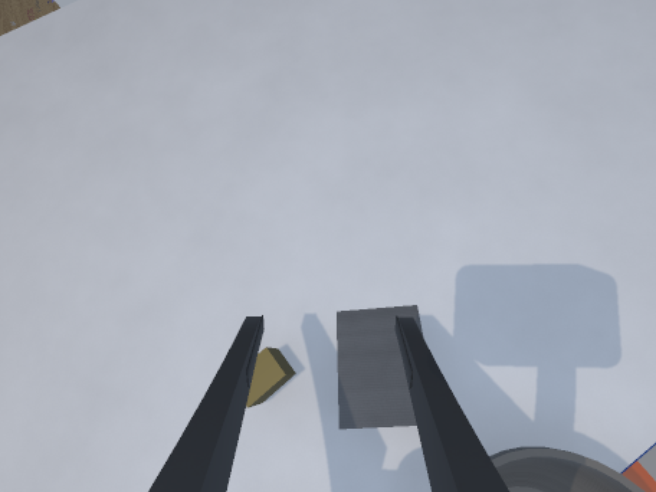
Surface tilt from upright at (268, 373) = 90°
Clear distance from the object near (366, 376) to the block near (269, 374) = 2.6 cm
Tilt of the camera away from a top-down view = 19°
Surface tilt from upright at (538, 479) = 46°
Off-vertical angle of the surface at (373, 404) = 67°
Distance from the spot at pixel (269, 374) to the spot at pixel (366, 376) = 5.1 cm
